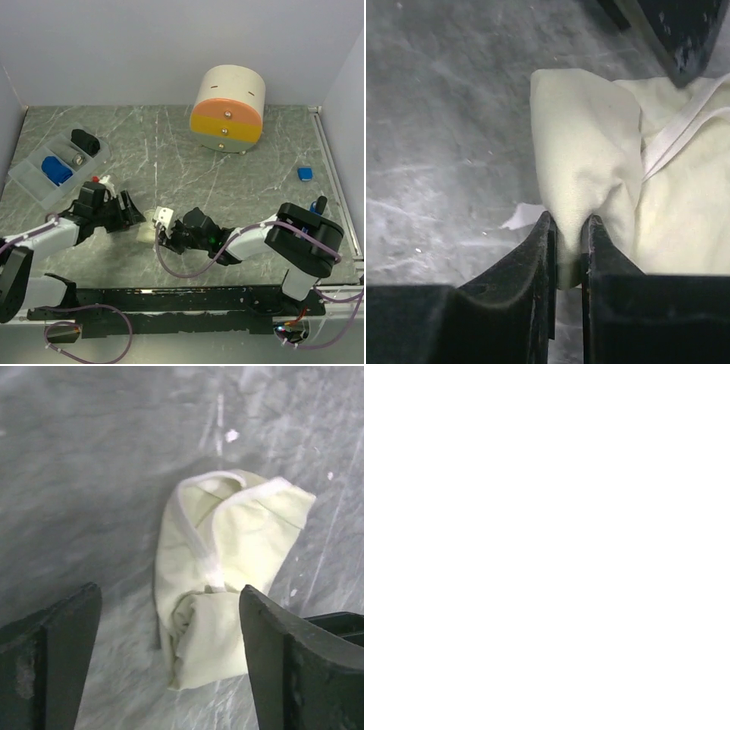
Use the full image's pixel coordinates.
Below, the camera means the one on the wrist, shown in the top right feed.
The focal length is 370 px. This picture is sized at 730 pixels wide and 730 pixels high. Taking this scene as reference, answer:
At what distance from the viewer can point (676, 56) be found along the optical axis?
116 millimetres

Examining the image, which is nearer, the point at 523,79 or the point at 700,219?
the point at 700,219

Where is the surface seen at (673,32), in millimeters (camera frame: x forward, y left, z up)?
(110, -39, 47)

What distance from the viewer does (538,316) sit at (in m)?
0.088

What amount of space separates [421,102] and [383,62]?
0.029m

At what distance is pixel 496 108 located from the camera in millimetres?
180

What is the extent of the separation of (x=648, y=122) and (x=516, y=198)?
0.070 m

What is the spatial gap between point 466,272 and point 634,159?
0.088 meters

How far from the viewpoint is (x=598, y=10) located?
0.187m

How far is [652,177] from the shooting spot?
15.8 cm

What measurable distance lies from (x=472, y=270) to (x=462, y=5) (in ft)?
0.435

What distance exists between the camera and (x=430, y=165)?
0.176m

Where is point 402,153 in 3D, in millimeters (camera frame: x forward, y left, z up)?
(179, 67, 13)

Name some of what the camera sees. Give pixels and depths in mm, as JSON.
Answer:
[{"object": "pale cream-yellow cloth underwear", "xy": [724, 196], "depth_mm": 153}]

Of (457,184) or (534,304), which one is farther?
(457,184)

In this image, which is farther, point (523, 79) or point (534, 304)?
point (523, 79)

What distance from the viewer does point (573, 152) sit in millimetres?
136

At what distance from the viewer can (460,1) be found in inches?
7.61
